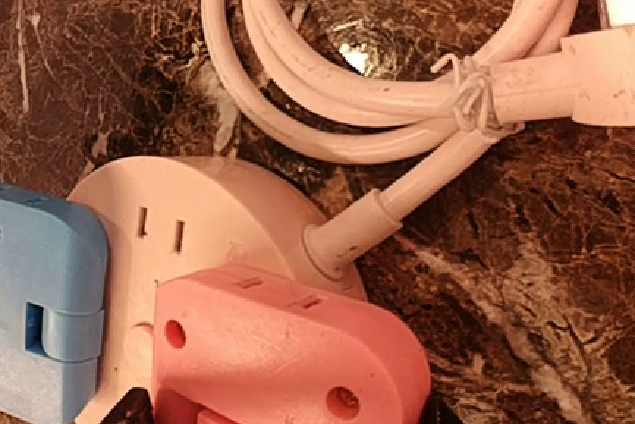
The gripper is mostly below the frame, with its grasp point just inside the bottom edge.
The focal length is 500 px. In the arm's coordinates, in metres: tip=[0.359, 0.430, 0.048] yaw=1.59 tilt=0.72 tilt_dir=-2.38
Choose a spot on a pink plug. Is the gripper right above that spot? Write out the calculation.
Pink plug: pixel (292, 363)
Where the gripper would land: (280, 413)
Error right in the image: about 0.010 m
Error up in the image: about 0.018 m
Image right, in the arm's axes = (cos(yaw), sin(yaw)) = (cos(1.59), sin(1.59)) = (-0.019, 1.000)
Image up, in the arm's axes = (-sin(yaw), cos(yaw)) = (-1.000, -0.019)
Move = error right * image right + error up * image up = 0.010 * (-0.019, 1.000) + 0.018 * (-1.000, -0.019) = (-0.018, 0.010) m
Target = tip + move = (0.359, 0.430) + (-0.018, 0.010) = (0.341, 0.440) m
Distance to move = sqrt((-0.018)^2 + 0.010^2) = 0.021 m
Lined up (within 0.02 m)? 0.021 >= 0.02, so no
